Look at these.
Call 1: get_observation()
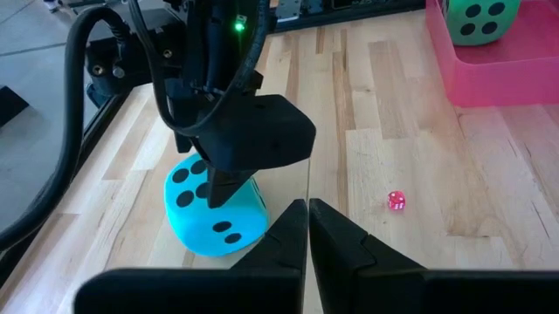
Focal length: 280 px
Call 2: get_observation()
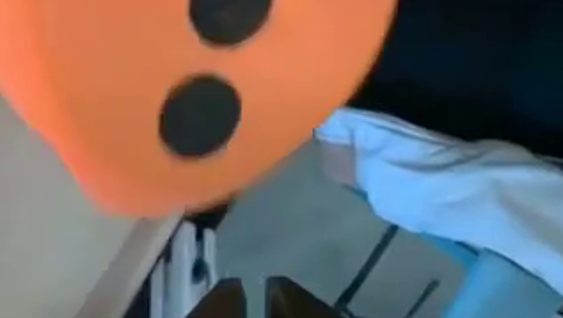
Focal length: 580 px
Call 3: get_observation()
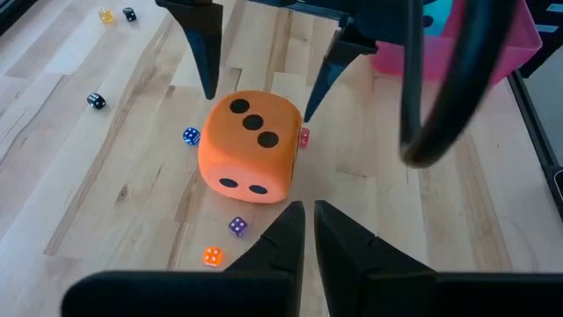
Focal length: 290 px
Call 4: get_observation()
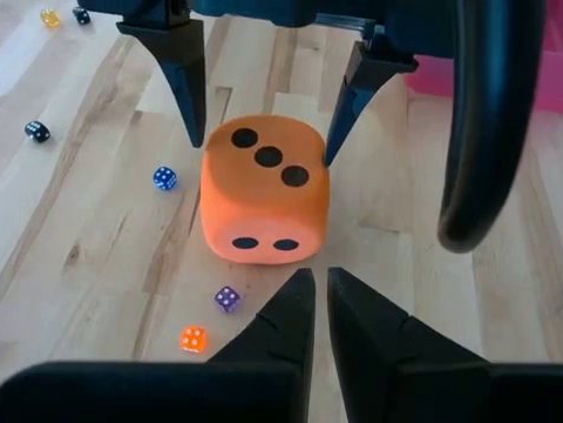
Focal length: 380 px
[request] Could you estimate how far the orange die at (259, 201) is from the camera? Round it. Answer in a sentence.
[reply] From where the picture was taken, the orange die at (259, 201) is about 22 cm away.
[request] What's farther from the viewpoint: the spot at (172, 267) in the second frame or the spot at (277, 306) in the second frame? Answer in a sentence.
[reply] Of the pair the spot at (172, 267) in the second frame and the spot at (277, 306) in the second frame, the one farther out is the spot at (172, 267) in the second frame.
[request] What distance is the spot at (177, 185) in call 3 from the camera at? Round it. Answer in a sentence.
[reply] The spot at (177, 185) in call 3 is at a depth of 30 cm.
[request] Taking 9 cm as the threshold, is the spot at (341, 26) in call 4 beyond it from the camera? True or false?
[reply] True.
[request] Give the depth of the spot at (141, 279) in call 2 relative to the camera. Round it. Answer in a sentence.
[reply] The estimated depth of the spot at (141, 279) in call 2 from the camera is 23 cm.
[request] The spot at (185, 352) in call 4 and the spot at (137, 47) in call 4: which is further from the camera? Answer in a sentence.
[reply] Seen from the camera, of the spot at (185, 352) in call 4 and the spot at (137, 47) in call 4 the further one is the spot at (137, 47) in call 4.
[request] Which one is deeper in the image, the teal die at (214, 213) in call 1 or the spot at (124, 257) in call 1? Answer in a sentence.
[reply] Seen from the camera, of the spot at (124, 257) in call 1 and the teal die at (214, 213) in call 1 the further one is the spot at (124, 257) in call 1.
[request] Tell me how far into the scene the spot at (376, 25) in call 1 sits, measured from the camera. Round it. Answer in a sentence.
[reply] Relative to the camera, the spot at (376, 25) in call 1 sits at a depth of 50 cm.
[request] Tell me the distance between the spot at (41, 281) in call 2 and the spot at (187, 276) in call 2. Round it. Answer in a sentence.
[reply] distance from the spot at (41, 281) in call 2 to the spot at (187, 276) in call 2 is roughly 6 cm
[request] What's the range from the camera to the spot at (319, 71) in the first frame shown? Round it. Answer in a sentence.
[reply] In camera coordinates, the spot at (319, 71) in the first frame shown has a depth of 46 cm.
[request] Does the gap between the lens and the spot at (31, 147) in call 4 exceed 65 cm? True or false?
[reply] False.
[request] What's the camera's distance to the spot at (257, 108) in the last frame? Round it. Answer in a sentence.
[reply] From the lens, the spot at (257, 108) in the last frame is about 37 cm away.
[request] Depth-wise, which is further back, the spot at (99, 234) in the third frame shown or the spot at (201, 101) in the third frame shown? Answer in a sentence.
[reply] Of the spot at (99, 234) in the third frame shown and the spot at (201, 101) in the third frame shown, the one sitting further away is the spot at (201, 101) in the third frame shown.
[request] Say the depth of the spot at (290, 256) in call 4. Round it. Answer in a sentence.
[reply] The spot at (290, 256) in call 4 sits 26 cm from the camera.
